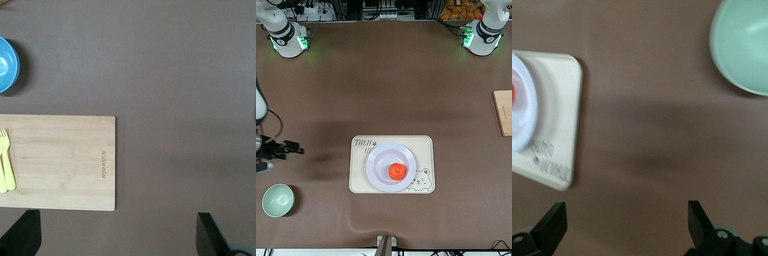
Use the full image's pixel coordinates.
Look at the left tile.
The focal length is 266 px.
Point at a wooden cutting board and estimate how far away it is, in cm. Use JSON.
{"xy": [47, 162], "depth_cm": 65.0}
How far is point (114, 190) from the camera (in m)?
0.659
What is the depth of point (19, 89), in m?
0.637
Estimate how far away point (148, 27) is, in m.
0.611
